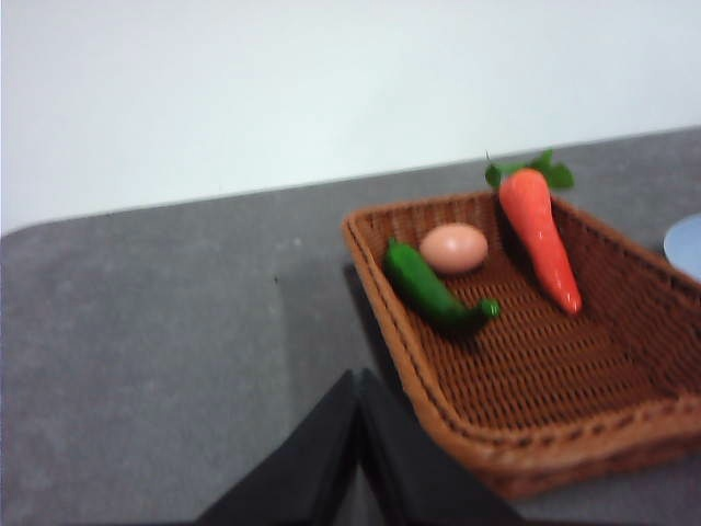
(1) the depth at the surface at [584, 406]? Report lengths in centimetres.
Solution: I'd say 29.5 centimetres.
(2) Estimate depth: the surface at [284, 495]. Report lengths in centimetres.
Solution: That's 7.2 centimetres.
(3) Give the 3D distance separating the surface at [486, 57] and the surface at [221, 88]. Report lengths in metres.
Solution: I get 0.378 metres.
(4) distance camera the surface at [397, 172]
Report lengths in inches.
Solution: Maybe 30.7 inches.
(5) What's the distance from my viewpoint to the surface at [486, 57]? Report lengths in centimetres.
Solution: About 72.4 centimetres from the camera.
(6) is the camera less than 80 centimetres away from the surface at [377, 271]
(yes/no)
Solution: Yes
